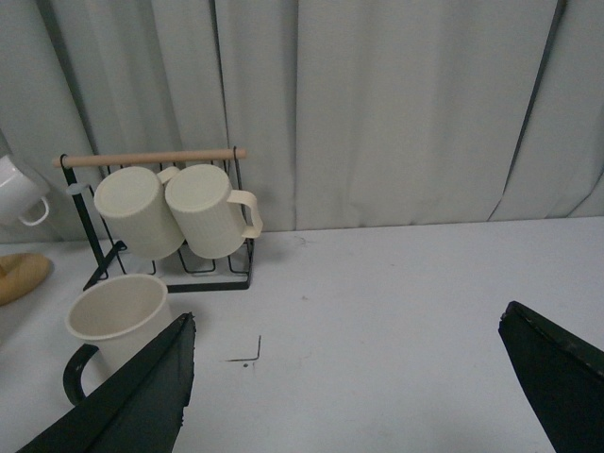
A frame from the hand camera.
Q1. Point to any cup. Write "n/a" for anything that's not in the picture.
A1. [117, 311]

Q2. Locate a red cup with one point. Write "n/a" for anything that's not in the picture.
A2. n/a

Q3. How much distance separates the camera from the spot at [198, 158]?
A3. 47.8 cm

